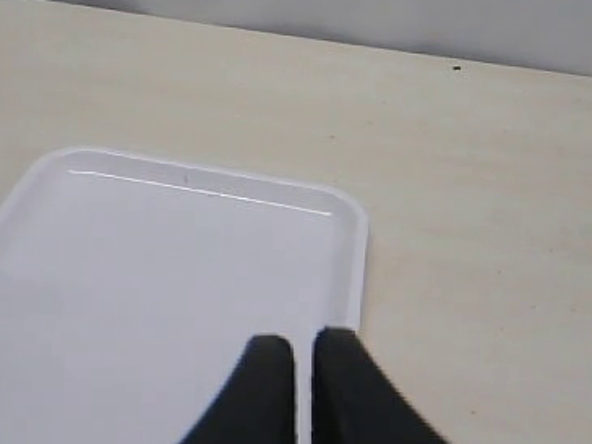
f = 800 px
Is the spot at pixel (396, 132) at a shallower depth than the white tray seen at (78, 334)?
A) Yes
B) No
B)
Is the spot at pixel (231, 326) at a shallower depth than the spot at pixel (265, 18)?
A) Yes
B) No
A)
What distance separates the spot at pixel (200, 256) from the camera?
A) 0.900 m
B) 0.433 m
B)
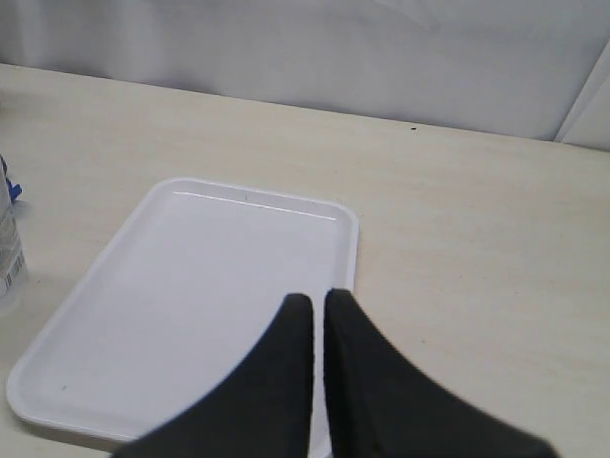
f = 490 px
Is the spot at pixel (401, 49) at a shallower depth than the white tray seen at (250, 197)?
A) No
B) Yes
A)
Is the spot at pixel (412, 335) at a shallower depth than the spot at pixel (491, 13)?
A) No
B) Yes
B)
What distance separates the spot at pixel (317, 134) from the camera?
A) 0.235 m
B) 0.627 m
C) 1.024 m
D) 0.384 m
B)
